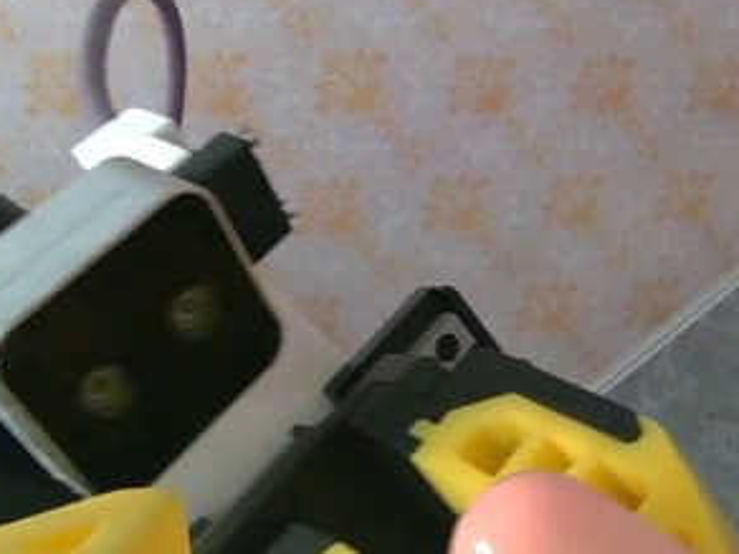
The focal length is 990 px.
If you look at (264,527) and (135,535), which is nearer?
(135,535)

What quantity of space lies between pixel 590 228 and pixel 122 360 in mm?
648

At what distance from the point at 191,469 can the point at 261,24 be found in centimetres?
52.1

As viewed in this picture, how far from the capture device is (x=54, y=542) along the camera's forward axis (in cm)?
8.4

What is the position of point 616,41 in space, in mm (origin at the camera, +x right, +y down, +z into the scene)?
(181, -173, 702)

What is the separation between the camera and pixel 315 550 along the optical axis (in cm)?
16.8

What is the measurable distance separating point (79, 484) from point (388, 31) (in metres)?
0.552

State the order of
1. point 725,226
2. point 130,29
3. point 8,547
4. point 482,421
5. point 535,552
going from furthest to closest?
1. point 725,226
2. point 130,29
3. point 482,421
4. point 535,552
5. point 8,547

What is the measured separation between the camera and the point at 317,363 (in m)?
0.204

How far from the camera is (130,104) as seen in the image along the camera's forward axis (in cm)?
67.9

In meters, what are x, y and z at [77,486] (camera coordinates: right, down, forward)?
(-0.045, 0.032, 0.164)

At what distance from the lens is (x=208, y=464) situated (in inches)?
7.31

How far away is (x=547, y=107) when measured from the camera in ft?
2.354

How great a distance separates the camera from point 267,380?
192 mm

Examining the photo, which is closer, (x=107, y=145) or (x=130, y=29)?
(x=107, y=145)

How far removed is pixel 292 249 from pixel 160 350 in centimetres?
57.6

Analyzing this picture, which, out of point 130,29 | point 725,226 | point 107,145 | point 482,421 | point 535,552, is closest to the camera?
point 535,552

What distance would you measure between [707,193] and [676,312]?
0.348 ft

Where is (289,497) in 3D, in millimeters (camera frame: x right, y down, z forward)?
(-14, 39, 184)

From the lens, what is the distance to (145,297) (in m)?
0.158

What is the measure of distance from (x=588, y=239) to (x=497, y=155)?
0.355ft

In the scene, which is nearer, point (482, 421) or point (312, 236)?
point (482, 421)

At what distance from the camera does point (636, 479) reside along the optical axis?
0.152 metres
